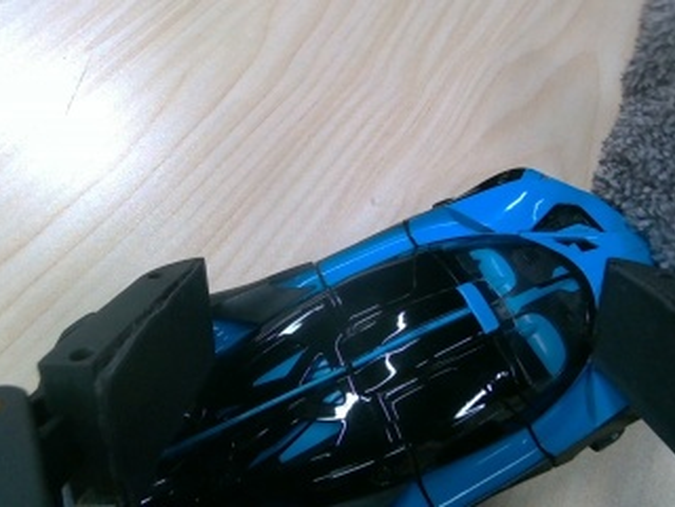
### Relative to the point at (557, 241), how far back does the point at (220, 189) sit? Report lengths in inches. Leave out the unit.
1.7

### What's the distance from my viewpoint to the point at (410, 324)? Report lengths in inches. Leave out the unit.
3.7

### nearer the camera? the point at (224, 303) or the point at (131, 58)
point at (224, 303)

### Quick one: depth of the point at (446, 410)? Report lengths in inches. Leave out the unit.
3.4

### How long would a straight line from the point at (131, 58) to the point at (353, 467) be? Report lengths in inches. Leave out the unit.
7.2

